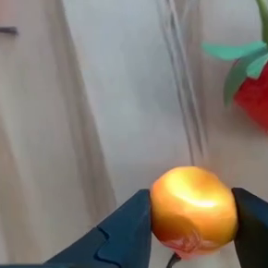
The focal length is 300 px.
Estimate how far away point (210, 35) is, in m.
0.111
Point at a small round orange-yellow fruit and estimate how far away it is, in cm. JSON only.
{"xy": [194, 211], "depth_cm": 8.7}
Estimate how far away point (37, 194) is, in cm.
13.7
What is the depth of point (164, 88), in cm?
11.7
